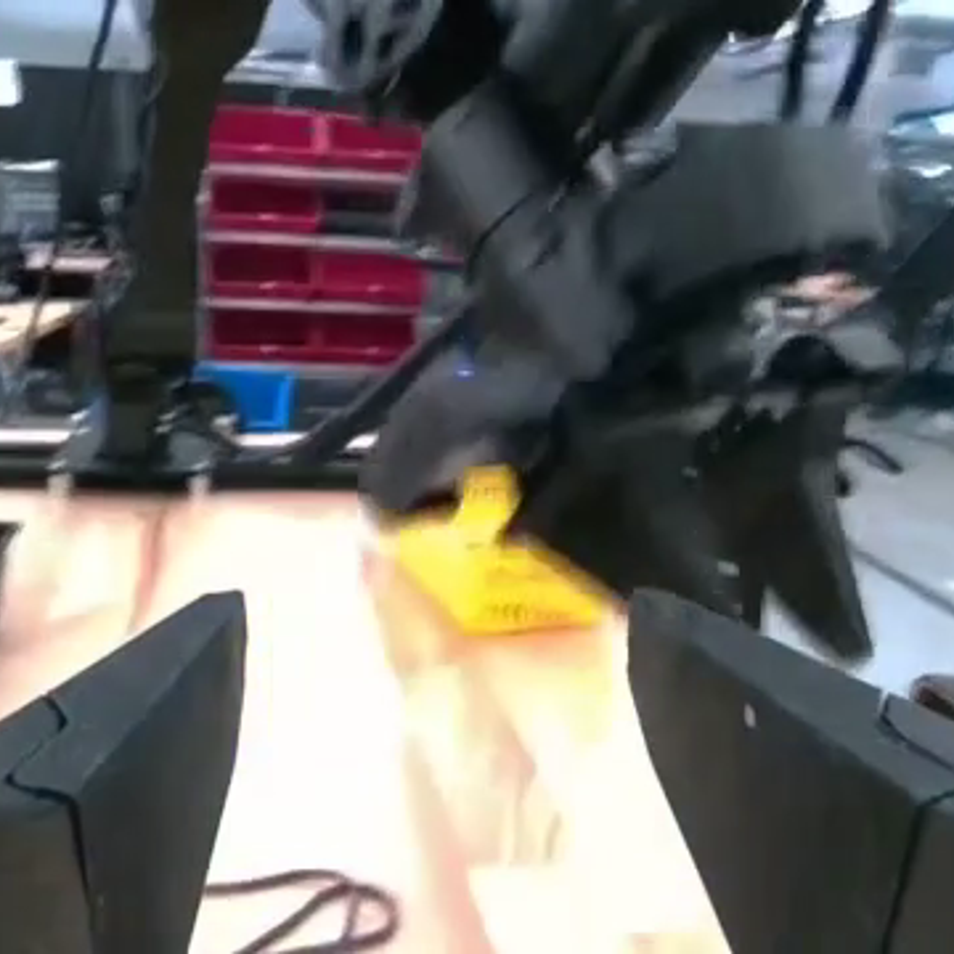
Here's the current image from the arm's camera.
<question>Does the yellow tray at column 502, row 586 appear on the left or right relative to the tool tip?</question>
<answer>right</answer>
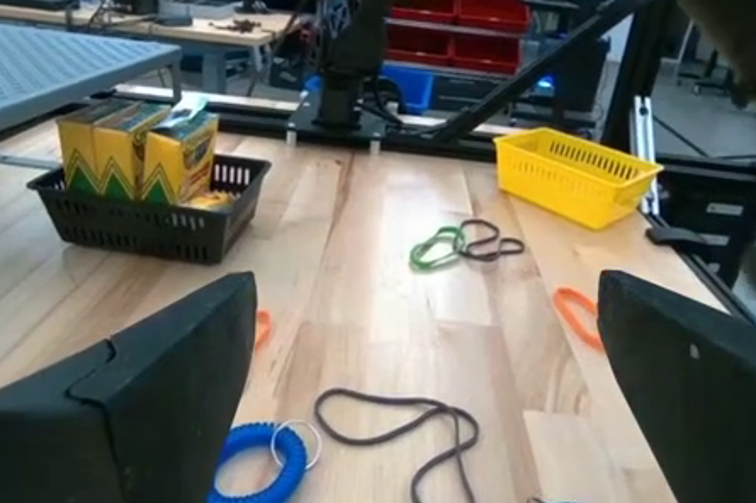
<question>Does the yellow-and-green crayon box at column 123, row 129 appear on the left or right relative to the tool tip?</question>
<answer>left</answer>
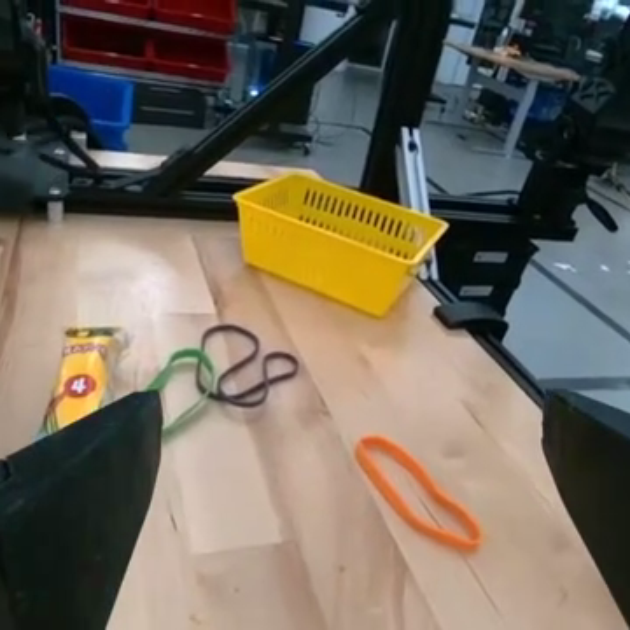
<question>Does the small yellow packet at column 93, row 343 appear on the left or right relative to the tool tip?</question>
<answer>left</answer>
